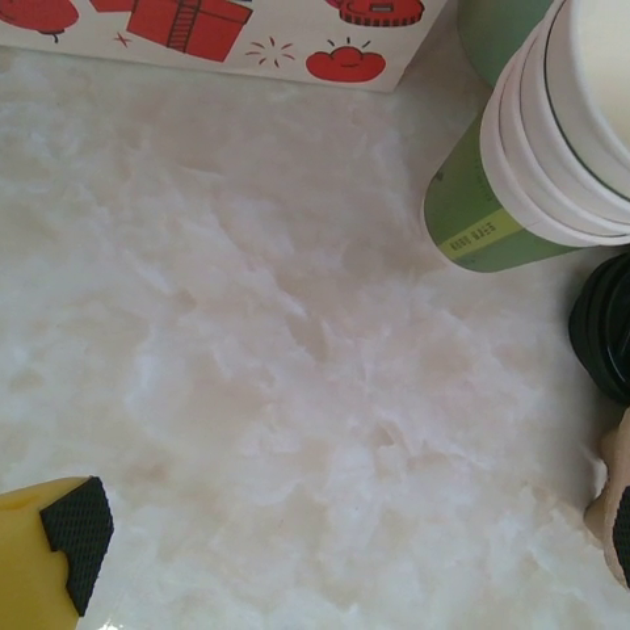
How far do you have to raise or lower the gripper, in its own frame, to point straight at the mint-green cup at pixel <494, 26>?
Up 9.3 centimeters
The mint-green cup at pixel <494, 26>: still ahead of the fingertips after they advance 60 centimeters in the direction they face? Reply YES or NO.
NO
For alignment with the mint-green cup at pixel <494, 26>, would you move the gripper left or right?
Right
